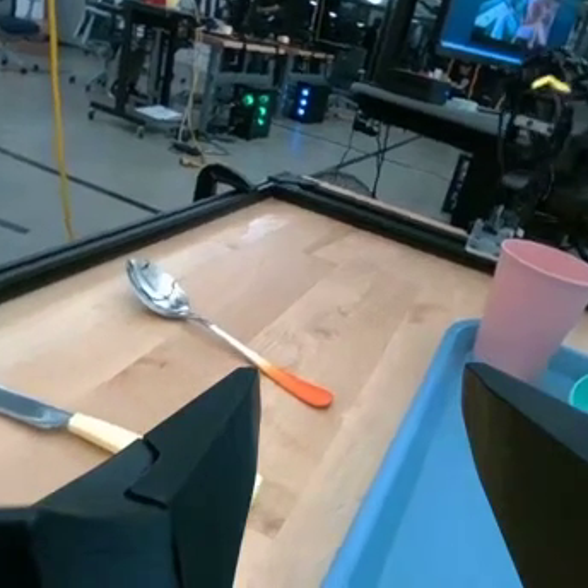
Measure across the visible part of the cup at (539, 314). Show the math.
Real span ≈ 6.9 cm
Endpoints: (488, 294), (572, 327)
Span in pixels = √((572 − 488)² + (327 − 294)²) = 90 px
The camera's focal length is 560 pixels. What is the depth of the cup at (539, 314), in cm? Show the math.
Depth = focal length × real span / span in pixels = 560 × 6.9 / 90 = 42.9 cm
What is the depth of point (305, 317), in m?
0.498
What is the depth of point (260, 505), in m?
0.295
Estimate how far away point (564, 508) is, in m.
0.071
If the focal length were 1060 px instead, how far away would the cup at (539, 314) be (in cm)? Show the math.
Depth = focal length × real span / span in pixels = 1060 × 6.9 / 90 = 81.3 cm
